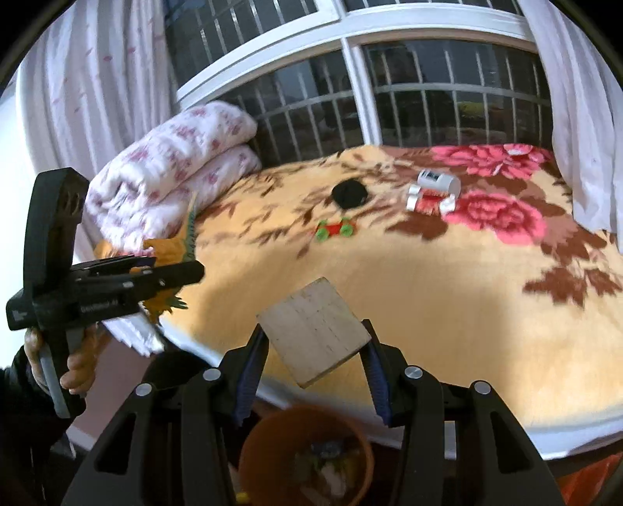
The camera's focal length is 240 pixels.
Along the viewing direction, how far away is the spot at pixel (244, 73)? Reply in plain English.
23.9 inches or so.
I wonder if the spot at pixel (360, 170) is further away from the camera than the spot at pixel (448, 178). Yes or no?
yes
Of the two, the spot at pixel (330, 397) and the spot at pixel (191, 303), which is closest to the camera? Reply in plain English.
Looks like the spot at pixel (330, 397).
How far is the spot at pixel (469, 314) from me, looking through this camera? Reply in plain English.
7.4 inches.
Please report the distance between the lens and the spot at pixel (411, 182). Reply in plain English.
18.9 inches.
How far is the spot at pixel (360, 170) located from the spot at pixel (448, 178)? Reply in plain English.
Somewhere around 10.7 inches.
